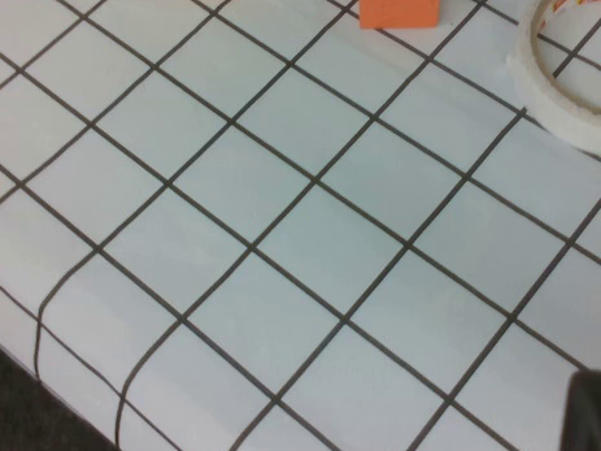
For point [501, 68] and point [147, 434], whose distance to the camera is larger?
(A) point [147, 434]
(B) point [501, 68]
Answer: B
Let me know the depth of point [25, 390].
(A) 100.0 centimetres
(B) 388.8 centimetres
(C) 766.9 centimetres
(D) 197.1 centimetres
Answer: A
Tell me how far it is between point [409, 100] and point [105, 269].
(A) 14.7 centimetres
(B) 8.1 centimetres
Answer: A
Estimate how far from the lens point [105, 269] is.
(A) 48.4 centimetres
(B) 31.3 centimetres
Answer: B
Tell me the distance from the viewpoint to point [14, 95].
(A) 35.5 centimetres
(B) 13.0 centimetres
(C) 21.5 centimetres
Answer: A
